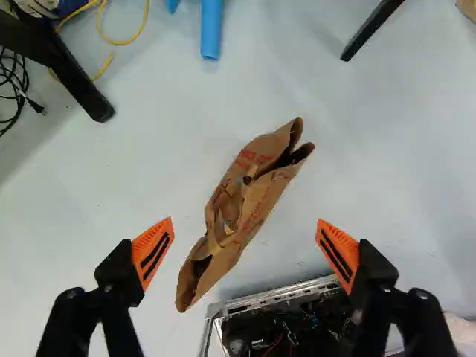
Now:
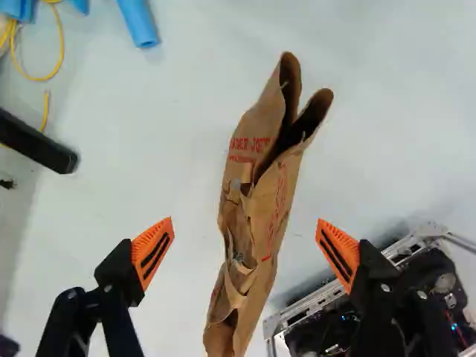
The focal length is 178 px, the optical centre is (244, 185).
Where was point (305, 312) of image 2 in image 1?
[246, 306]
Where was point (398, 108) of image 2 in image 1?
[367, 175]
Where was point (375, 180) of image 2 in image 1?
[335, 222]
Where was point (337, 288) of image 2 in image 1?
[278, 295]
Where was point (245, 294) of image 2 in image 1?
[222, 247]
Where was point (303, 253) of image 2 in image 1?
[262, 260]
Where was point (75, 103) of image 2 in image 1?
[132, 72]
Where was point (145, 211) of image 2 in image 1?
[149, 177]
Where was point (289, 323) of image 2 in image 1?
[230, 312]
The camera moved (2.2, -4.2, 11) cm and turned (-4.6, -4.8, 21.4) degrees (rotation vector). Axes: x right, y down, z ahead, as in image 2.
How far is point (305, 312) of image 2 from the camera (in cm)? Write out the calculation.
In image 1: (246, 306)
Lens distortion: small
Corrected for the turn = (246, 306) rotated by (4.6, 4.8, -21.4) degrees = (300, 277)
Shift in y = 277 - 312 = -35 px
Pixels from centre = 277 - 185 = 92 px
Depth = (focal length × move down - pixels from centre × move ahead) / shift = (178 × (-4.2) - 92 × 11) / (-35) = (-747.6 - 1012) / (-35) = -1759.6 / (-35) = 50.3 cm
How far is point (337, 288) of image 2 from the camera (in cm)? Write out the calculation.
In image 1: (278, 295)
Lens distortion: small
Corrected for the turn = (278, 295) rotated by (4.6, 4.8, -21.4) degrees = (327, 257)
Shift in y = 257 - 288 = -31 px
Pixels from centre = 257 - 185 = 72 px
Depth = (focal length × move down - pixels from centre × move ahead) / shift = (178 × (-4.2) - 72 × 11) / (-31) = (-747.6 - 792) / (-31) = -1539.6 / (-31) = 49.7 cm
